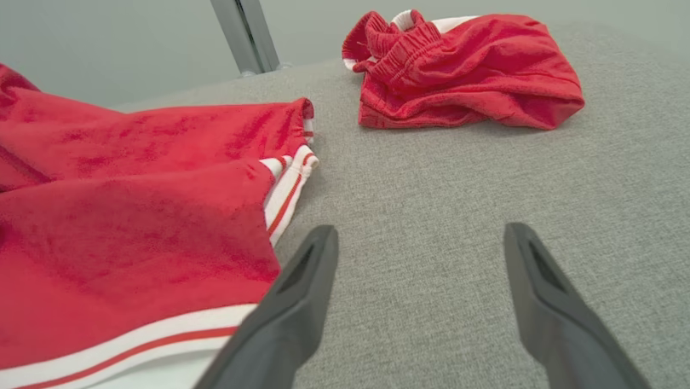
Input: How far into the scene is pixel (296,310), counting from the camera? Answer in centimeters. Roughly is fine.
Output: 8 cm.
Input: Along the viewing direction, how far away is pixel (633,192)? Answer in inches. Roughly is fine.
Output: 8 in.
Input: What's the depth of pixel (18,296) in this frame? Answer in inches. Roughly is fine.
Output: 9 in.
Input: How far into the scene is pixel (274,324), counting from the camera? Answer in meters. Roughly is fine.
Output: 0.08 m.
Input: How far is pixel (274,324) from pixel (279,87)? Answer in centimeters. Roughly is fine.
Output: 34 cm.
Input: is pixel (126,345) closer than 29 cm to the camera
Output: Yes.
